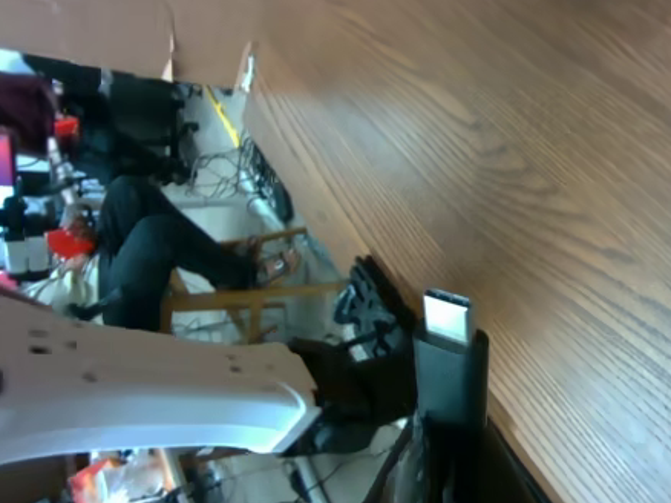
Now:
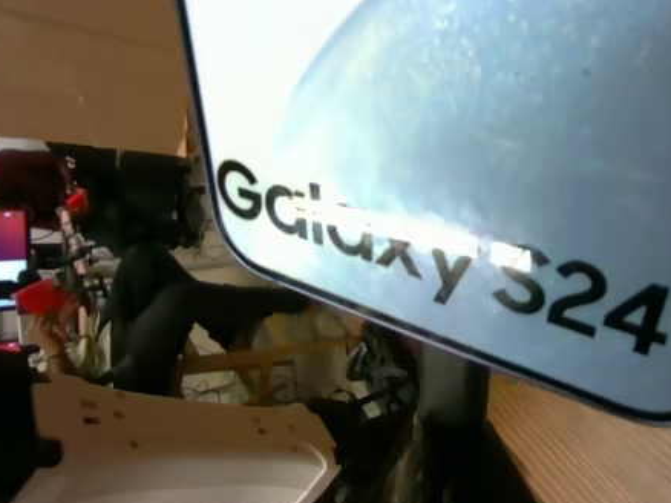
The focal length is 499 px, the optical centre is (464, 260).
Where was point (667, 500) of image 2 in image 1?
[655, 460]
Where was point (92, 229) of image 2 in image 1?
[81, 159]
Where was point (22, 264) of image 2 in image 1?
[8, 190]
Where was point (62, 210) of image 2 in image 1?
[50, 138]
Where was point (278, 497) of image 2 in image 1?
[254, 437]
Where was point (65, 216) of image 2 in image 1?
[52, 144]
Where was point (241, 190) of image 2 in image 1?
moved
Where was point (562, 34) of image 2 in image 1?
out of view
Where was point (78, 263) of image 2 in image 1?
[66, 192]
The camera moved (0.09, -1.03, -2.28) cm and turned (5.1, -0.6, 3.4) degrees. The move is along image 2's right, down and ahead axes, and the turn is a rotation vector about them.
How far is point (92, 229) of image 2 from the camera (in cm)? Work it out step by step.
Match in image 1: (81, 159)
Lens distortion: small
Corrected for the turn = (81, 159) rotated by (-5.1, 0.6, -3.4) degrees = (90, 227)
Shift in x = 90 - 92 = -2 px, too small to triangulate
Estimated depth ≈ 304.1 cm
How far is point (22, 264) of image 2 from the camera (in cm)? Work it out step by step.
Match in image 1: (8, 190)
Lens distortion: small
Corrected for the turn = (8, 190) rotated by (-5.1, 0.6, -3.4) degrees = (18, 262)
Shift in x = 18 - 22 = -4 px, too small to triangulate
Estimated depth ≈ 232.0 cm
